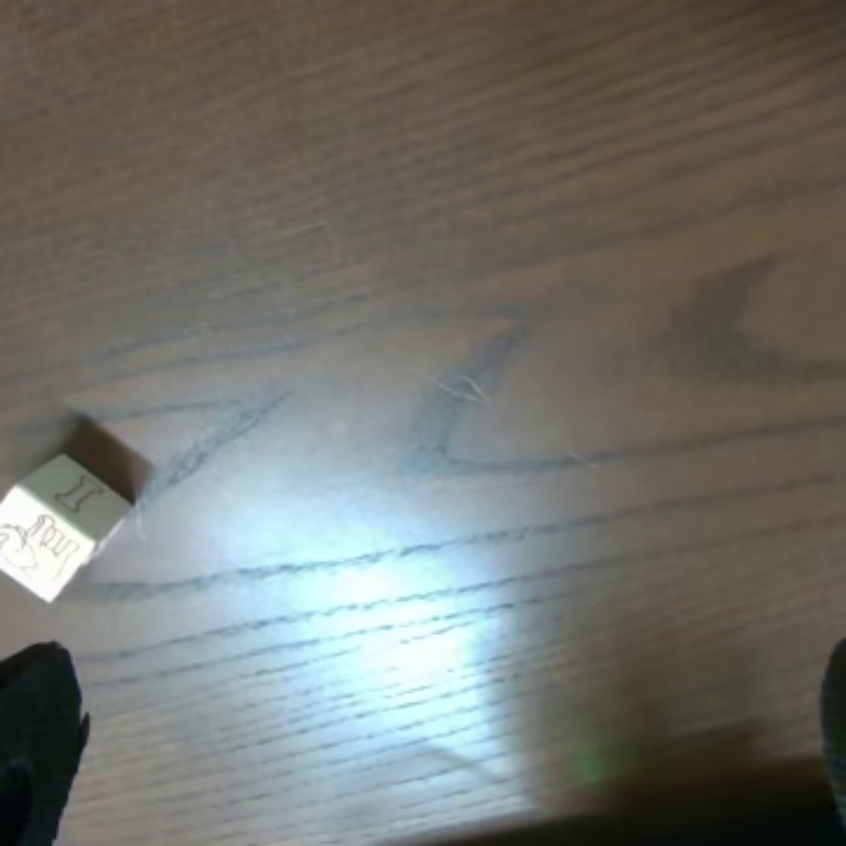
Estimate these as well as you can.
Identify whether the block at (57, 518) is left or right of the gripper in the image. Tell me briefly. Answer: With the gripper as reference, the block at (57, 518) sits to the left.
Depth estimate for the block at (57, 518), please. Tell me briefly. Answer: The distance from the camera to the block at (57, 518) is 23.5 cm.
